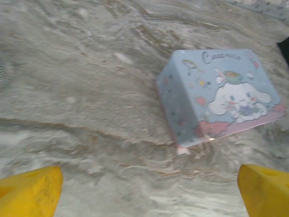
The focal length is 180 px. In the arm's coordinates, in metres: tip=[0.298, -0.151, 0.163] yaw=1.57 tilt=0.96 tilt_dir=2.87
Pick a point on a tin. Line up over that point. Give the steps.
Tin: pixel (221, 95)
Spot straight below the gripper: (107, 187)
Gap right in the picture ≈ 0.131 m
Gap up in the picture ≈ 0.114 m
Picture right, in the arm's axes = (cos(yaw), sin(yaw)) = (cos(1.57), sin(1.57)) = (0.001, 1.000)
Picture up, in the arm's axes = (-sin(yaw), cos(yaw)) = (-1.000, 0.001)
Move = gap right × picture right + gap up × picture up = 0.131 × (0.001, 1.000) + 0.114 × (-1.000, 0.001) = (-0.114, 0.131) m
New position = tip + move = (0.298, -0.151) + (-0.114, 0.131) = (0.184, -0.020) m
Distance to move = √((-0.114)² + 0.131²) = 0.174 m
Lined up already (within 0.02 m)? 0.174 ≥ 0.02, so no
